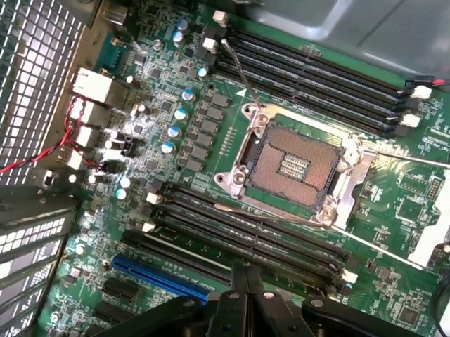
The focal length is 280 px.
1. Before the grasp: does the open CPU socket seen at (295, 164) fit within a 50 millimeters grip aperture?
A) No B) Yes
A) No
